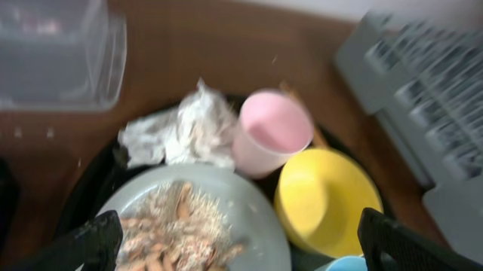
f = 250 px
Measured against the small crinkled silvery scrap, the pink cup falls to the right in the image.
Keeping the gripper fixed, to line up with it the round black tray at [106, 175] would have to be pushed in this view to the right.
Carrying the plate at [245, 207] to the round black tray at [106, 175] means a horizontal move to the left in the frame.
